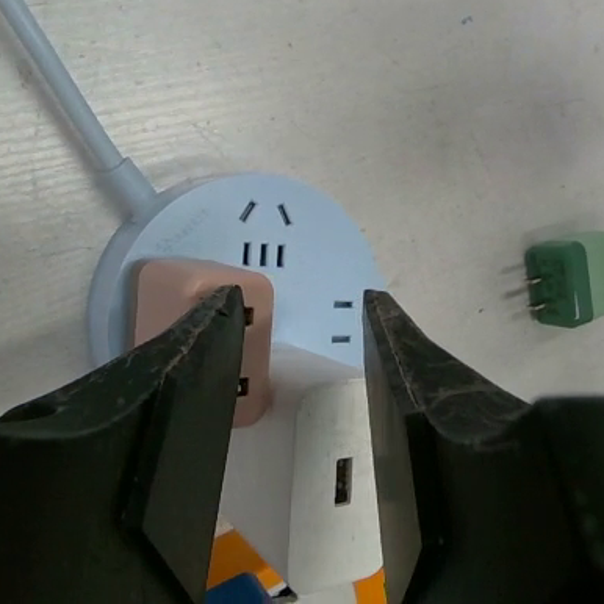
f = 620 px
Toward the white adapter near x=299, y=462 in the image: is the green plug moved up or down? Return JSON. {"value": "down"}
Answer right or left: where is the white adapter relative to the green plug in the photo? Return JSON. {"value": "left"}
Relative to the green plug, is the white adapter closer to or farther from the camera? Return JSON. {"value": "closer"}
